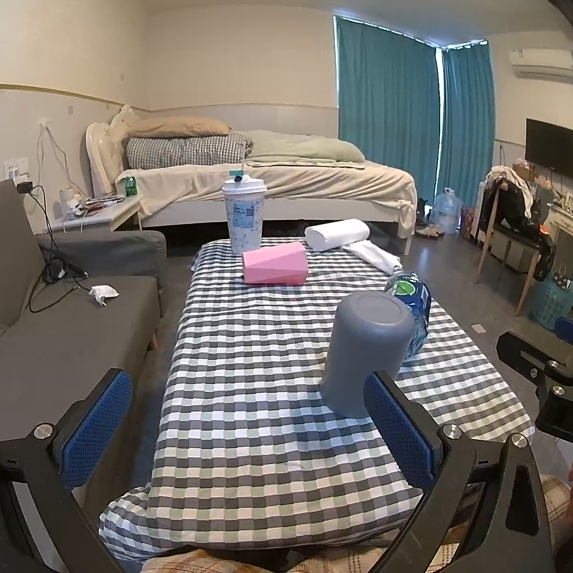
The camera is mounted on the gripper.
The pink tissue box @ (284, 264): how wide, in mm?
roughly 58 mm
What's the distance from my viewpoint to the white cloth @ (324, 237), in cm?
Estimated at 54.7 cm.
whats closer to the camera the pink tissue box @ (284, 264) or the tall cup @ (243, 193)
I'd say the pink tissue box.
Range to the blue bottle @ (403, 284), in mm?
Estimated at 312 mm.
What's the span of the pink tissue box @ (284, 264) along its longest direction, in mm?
Somewhere around 97 mm.
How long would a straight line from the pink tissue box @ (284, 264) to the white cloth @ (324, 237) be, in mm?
That's roughly 173 mm.
